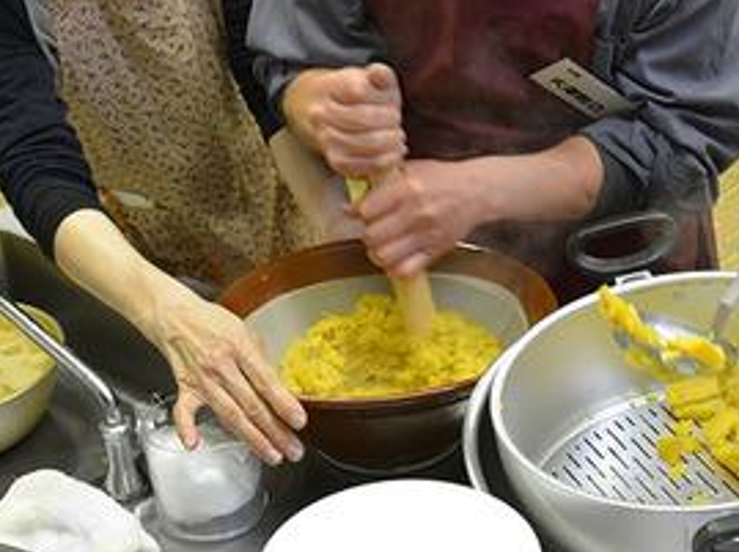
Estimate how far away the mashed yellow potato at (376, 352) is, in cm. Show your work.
Edges: (281, 358), (501, 347)
Real span ≈ 24.8 cm
Span in the image = √((501 - 281)² + (358 - 347)²) = 220 px
Focal length ≈ 1250 px
Depth = focal length · real span / span in the image = 1250 · 24.8 / 220 = 140.9 cm
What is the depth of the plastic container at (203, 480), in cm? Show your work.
Edges: (148, 479), (264, 479)
Real span ≈ 11.7 cm
Span in the image = 264 - 148 = 116 px
Depth = focal length · real span / span in the image = 1250 · 11.7 / 116 = 126.1 cm
